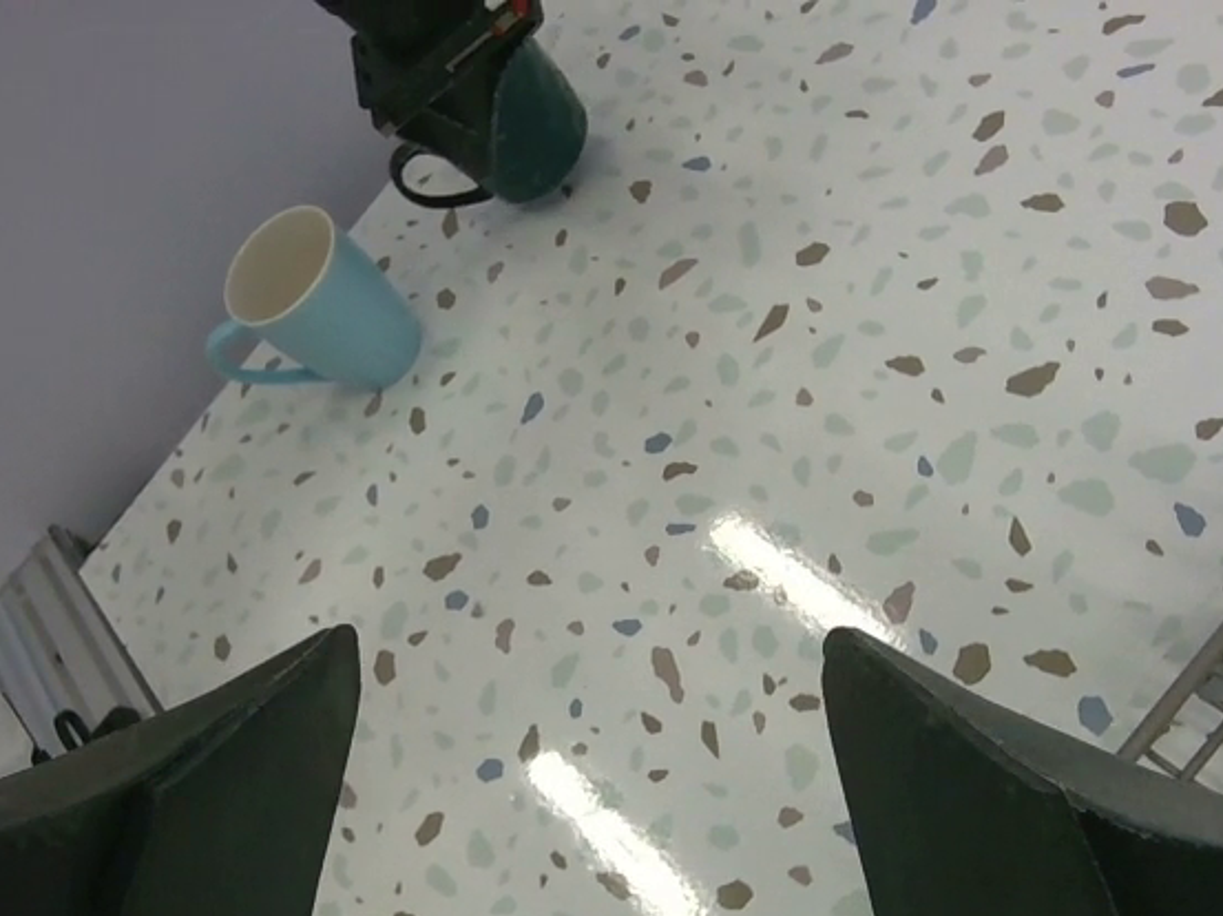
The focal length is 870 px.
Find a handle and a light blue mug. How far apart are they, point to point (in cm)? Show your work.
Handle: at (222, 337), depth ≈ 52.2 cm
Light blue mug: at (281, 286), depth ≈ 53.8 cm
Gap in the image plane ≈ 4.7 cm
Depth gap = 53.8 − 52.2 = 1.6 cm
Straight-line distance = √(gap in the image plane² + depth gap²) = √(4.7² + 1.6²) = 5.0 cm
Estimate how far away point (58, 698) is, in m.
0.609
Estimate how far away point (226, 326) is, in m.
0.520
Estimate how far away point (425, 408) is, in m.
0.561
